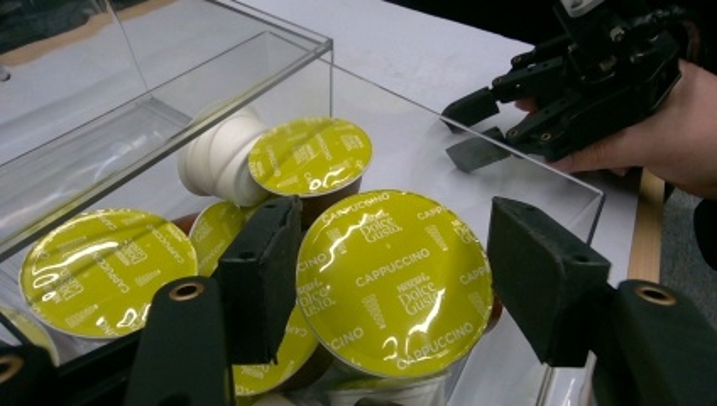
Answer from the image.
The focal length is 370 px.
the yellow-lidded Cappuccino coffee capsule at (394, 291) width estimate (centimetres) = 4.3
